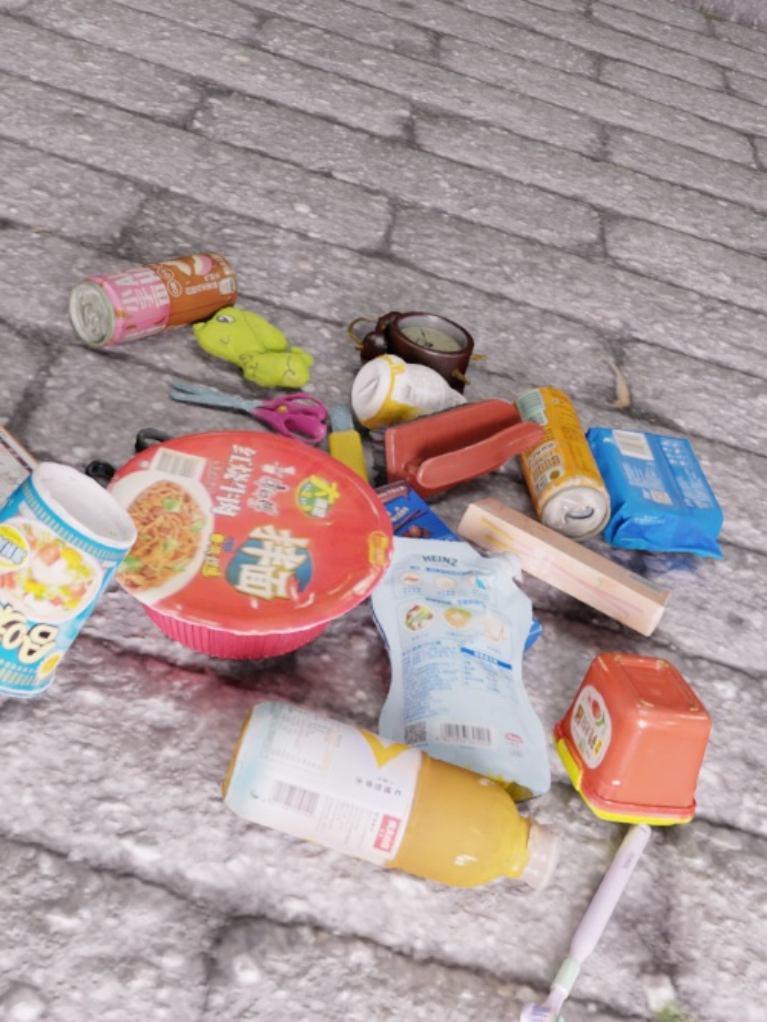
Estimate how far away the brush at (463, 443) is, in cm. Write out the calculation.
Edges: (386, 475), (542, 427)
True size across the line of sight ≈ 12.8 cm
Size in the image = √((542 − 386)² + (475 − 427)²) = 163 px
Focal length ≈ 1410 px
Distance from the camera = focal length × true size / size in the image = 1410 × 12.8 / 163 = 110.7 cm
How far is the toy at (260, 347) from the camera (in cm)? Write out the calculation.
Edges: (209, 318), (307, 384)
True size across the line of sight ≈ 10.0 cm
Size in the image = √((307 − 209)² + (384 − 318)²) = 118 px
Distance from the camera = focal length × true size / size in the image = 1410 × 10.0 / 118 = 119.5 cm
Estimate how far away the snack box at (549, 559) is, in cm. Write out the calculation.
Edges: (464, 512), (661, 616)
True size across the line of sight ≈ 16.5 cm
Size in the image = √((661 − 464)² + (616 − 512)²) = 223 px
Distance from the camera = focal length × true size / size in the image = 1410 × 16.5 / 223 = 104.3 cm
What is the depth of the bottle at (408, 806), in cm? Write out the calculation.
Edges: (233, 750), (556, 861)
True size across the line of sight ≈ 19.2 cm
Size in the image = √((556 − 233)² + (861 − 750)²) = 342 px
Distance from the camera = focal length × true size / size in the image = 1410 × 19.2 / 342 = 79.2 cm
